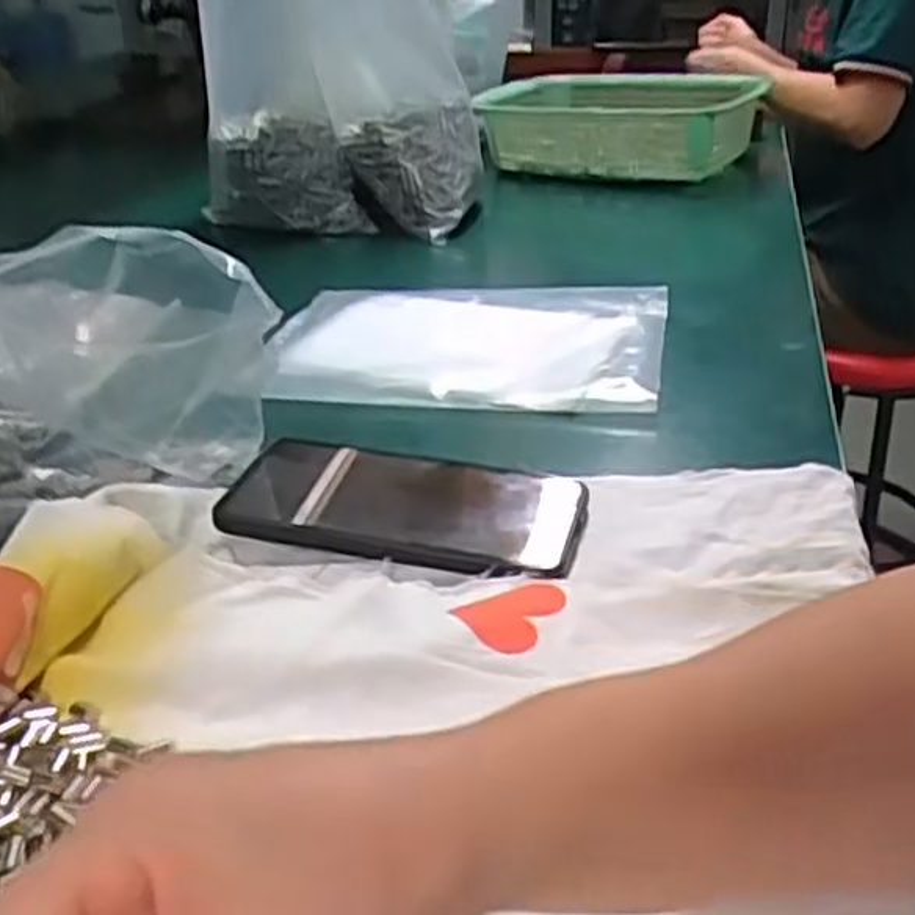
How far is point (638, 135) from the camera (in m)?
1.089
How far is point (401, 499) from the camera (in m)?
0.481
